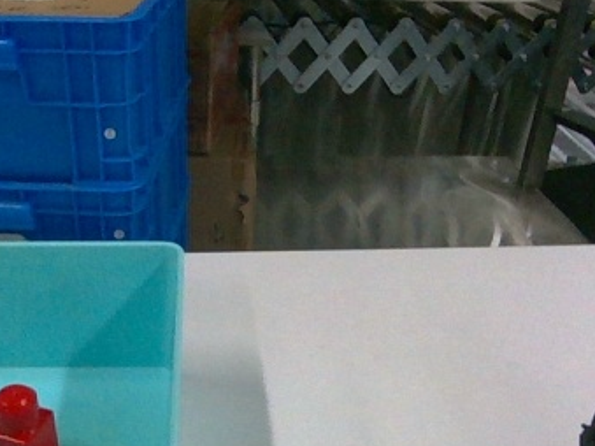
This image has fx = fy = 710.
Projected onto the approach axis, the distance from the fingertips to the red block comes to 213 mm.
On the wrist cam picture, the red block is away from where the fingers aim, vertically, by 210 mm down.
